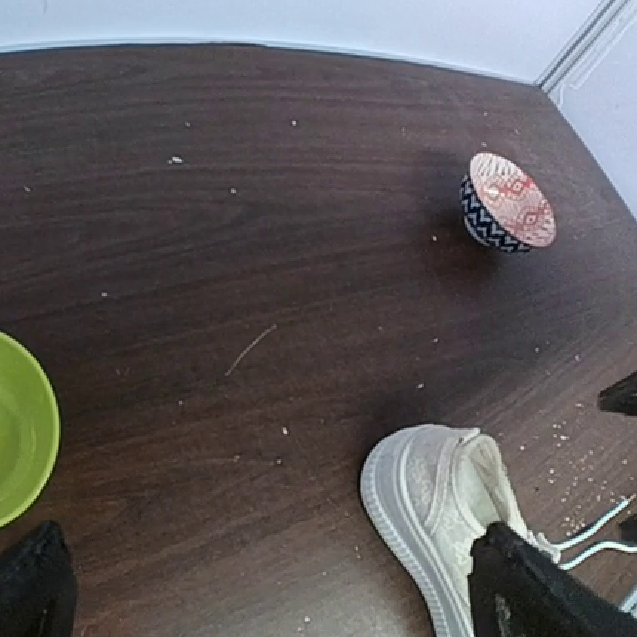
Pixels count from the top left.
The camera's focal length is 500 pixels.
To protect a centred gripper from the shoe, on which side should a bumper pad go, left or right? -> Right.
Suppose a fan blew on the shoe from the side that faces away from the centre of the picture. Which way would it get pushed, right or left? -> Left.
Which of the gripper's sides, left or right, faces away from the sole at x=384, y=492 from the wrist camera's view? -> Left.
